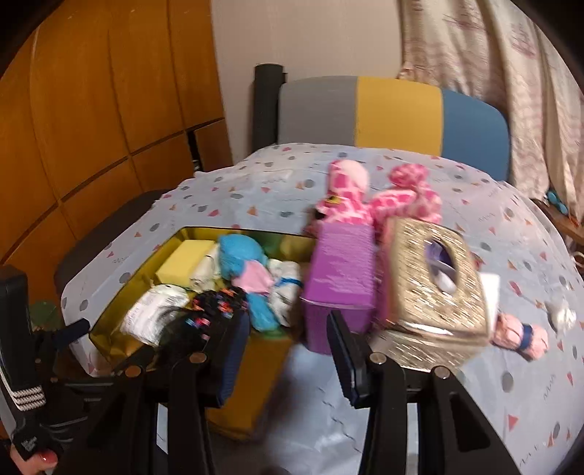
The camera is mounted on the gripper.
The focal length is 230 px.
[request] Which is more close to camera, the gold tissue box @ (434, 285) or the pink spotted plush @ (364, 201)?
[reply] the gold tissue box
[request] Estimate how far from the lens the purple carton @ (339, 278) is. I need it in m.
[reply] 0.20 m
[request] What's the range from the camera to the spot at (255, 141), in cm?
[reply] 114 cm
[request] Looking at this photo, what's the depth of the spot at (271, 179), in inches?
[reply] 24 in
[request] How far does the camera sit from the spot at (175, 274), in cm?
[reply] 32 cm
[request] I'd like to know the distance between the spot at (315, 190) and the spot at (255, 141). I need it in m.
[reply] 0.78 m
